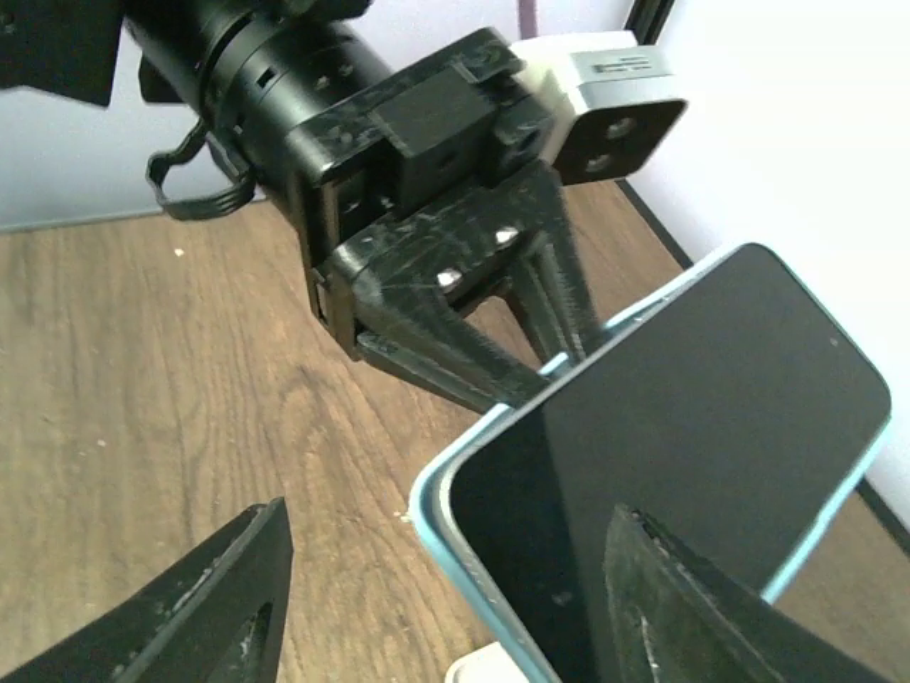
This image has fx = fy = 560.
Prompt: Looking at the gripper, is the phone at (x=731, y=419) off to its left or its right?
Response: right

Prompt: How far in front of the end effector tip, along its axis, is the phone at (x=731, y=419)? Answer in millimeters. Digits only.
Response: 60

